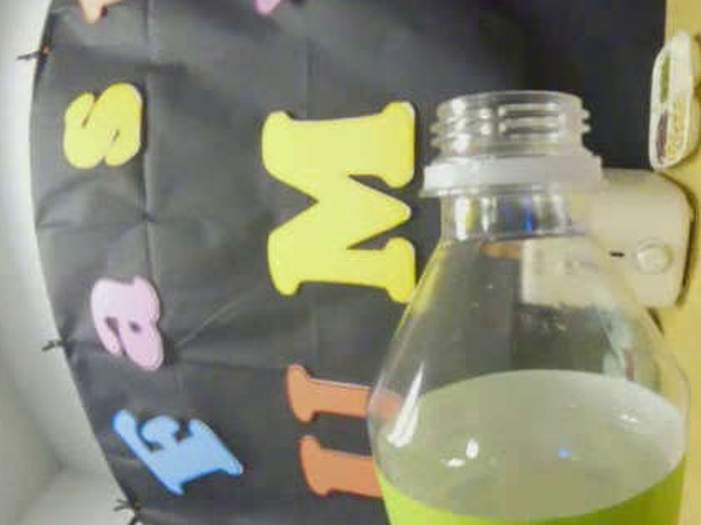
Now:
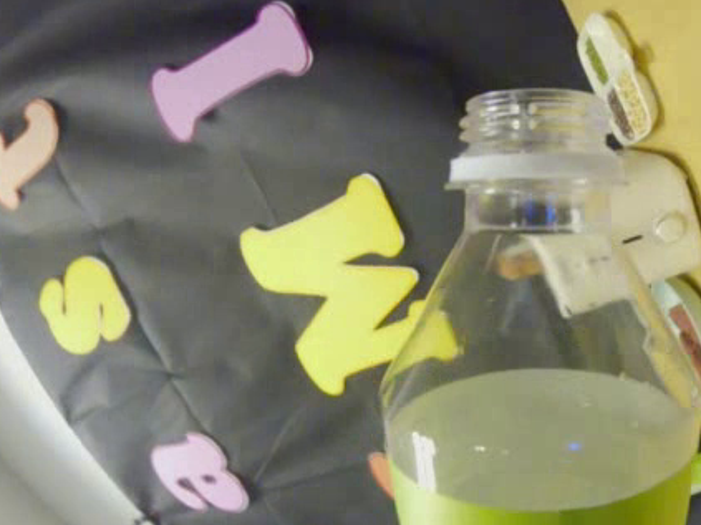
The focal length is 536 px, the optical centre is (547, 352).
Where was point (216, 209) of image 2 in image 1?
[260, 83]
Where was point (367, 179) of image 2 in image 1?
[405, 107]
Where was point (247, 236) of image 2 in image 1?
[275, 117]
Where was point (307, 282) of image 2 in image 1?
[307, 180]
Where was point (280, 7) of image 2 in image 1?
out of view
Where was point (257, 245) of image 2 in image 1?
[279, 130]
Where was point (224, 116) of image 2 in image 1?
[309, 5]
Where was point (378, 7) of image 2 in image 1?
out of view
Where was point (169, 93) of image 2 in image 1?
out of view
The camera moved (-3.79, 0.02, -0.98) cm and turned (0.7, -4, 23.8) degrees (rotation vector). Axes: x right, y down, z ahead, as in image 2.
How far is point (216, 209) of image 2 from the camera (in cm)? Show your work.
Match in image 1: (260, 83)
Lens distortion: too large to triangulate
Depth by eye: about 69.7 cm
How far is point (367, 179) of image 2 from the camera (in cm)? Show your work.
Match in image 1: (405, 107)
Lens distortion: too large to triangulate
Depth by eye: about 70.5 cm
